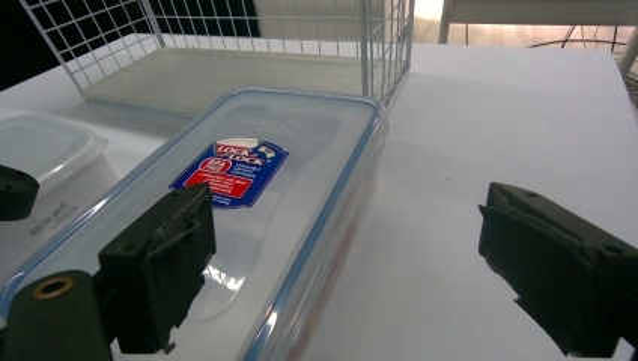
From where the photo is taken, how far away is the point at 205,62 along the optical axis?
0.445 m

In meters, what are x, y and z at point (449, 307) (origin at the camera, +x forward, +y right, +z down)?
(0.177, 0.071, 0.069)

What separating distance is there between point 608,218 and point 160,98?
0.424 meters

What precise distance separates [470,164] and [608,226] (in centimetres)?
9.3

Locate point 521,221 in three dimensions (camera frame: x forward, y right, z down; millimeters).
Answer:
(75, 47, 10)

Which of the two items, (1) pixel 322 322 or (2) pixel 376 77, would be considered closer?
(1) pixel 322 322

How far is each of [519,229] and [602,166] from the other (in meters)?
0.236

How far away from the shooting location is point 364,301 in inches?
7.31

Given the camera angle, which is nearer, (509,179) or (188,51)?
(509,179)

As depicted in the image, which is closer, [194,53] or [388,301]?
[388,301]

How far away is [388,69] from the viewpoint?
0.355 m

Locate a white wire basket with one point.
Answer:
(226, 45)

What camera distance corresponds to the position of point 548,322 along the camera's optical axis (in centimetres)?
7.1

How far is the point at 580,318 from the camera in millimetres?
63

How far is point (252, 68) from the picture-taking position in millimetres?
409

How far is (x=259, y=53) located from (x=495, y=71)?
29.5 cm

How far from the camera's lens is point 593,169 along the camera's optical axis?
241 millimetres

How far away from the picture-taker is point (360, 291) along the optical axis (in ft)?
0.625
